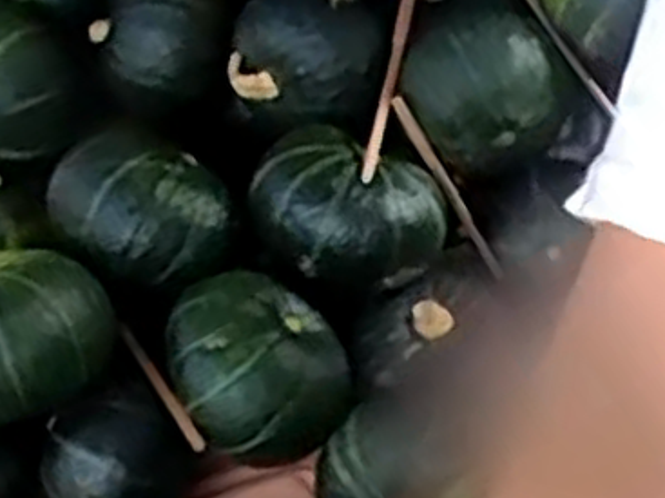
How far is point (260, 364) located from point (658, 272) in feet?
1.047

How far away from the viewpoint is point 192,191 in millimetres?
575

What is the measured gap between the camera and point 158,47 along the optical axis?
62.3 centimetres

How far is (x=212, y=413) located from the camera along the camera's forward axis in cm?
53.7

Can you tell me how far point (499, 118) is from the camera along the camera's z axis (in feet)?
1.930

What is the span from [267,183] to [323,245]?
42 millimetres

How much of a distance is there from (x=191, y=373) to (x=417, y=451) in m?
0.106

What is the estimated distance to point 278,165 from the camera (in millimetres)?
582

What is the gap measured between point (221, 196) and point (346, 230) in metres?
0.066

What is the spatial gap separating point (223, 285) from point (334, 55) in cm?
13.4

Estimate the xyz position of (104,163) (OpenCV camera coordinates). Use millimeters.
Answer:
(-106, -40, 564)

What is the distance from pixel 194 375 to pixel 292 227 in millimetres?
84

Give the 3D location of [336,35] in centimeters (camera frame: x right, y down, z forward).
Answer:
(0.2, -11.0, 60.7)

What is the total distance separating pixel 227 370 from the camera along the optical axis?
1.746 ft

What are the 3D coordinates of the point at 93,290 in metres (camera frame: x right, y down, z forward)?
(-0.107, 0.018, 0.550)

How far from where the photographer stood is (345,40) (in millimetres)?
608

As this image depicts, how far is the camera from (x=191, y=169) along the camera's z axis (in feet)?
1.926

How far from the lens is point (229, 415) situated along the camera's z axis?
21.04 inches
